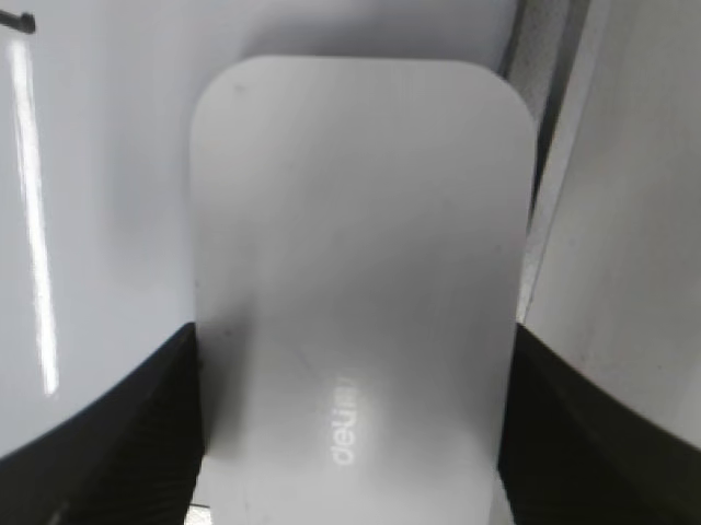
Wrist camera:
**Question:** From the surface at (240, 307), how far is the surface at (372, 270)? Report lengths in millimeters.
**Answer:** That's roughly 26 millimeters.

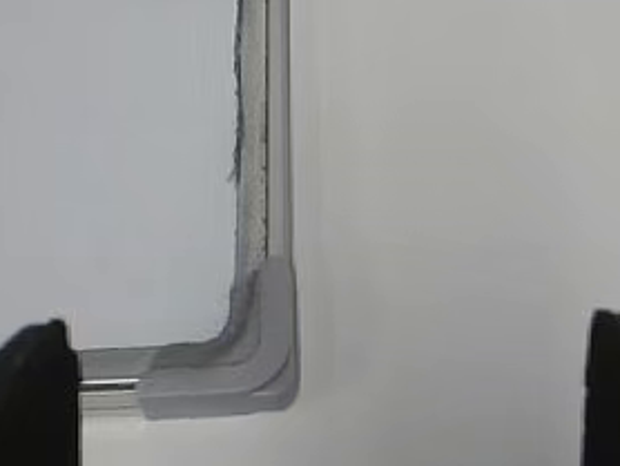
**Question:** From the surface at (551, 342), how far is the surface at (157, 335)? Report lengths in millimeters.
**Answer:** That's roughly 133 millimeters.

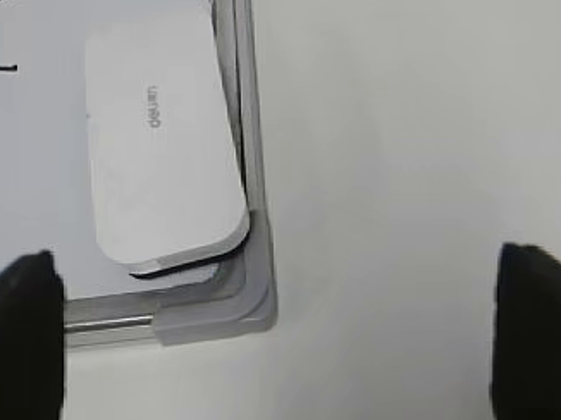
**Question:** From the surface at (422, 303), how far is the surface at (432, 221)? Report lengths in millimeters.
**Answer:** That's roughly 40 millimeters.

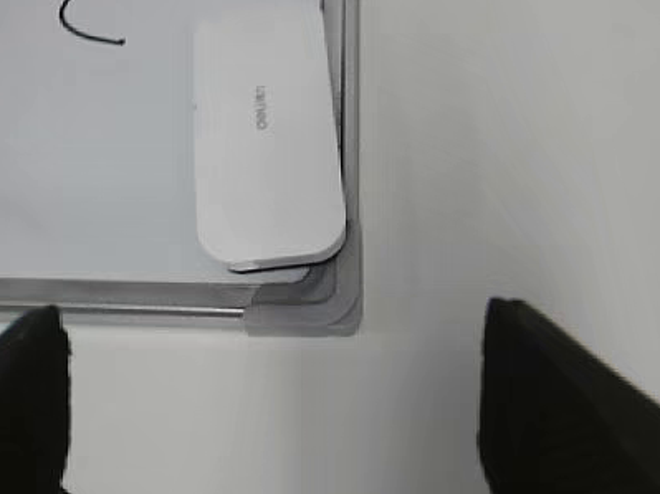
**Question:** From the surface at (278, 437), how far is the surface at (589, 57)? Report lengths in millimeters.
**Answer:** That's roughly 239 millimeters.

